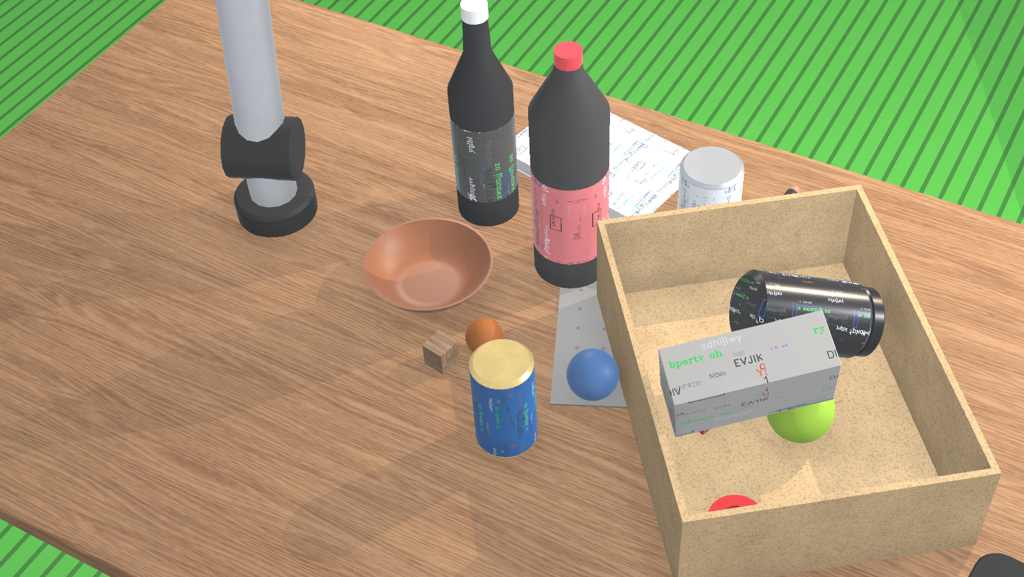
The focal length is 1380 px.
**distance from camera to point column 855, row 291, in metres?**
Roughly 1.44 metres

**How far does the bottle @ column 568, row 170 lie from the point of view of this shot, in metres?**
Roughly 1.48 metres

**Which object, the bowl @ column 428, row 264 or point column 938, row 349, has more distance to the camera?**
The bowl @ column 428, row 264

**I'd like the distance from the camera to the can @ column 504, row 397. In metres, please.**
Roughly 1.37 metres

